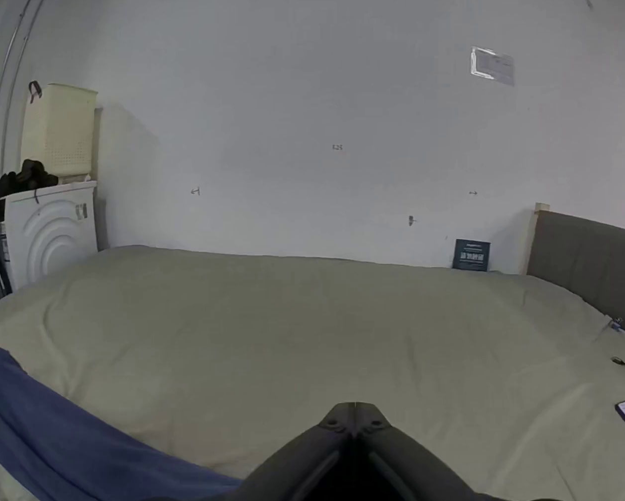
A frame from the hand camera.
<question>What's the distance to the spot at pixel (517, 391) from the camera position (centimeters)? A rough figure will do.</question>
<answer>34 centimeters</answer>
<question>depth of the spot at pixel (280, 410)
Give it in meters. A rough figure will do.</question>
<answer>0.34 meters</answer>
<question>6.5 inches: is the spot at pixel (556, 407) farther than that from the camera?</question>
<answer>yes</answer>
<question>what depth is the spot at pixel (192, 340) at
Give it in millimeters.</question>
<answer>505 millimeters</answer>
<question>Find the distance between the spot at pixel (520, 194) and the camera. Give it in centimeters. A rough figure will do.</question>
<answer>105 centimeters</answer>
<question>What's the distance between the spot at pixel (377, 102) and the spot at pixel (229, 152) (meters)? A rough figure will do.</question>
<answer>0.67 meters</answer>
